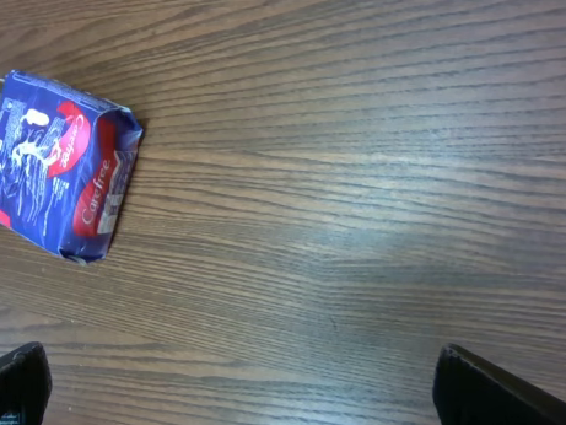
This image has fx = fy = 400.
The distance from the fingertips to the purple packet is 0.26 m.
